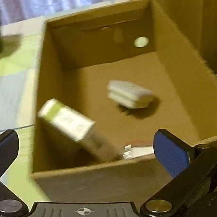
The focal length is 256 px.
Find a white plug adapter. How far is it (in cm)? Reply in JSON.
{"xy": [130, 95], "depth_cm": 38.6}
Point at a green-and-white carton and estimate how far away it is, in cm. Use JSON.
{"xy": [71, 125], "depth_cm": 27.1}
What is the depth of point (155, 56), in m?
0.524
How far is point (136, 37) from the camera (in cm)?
51.2
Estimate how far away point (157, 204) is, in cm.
5.8
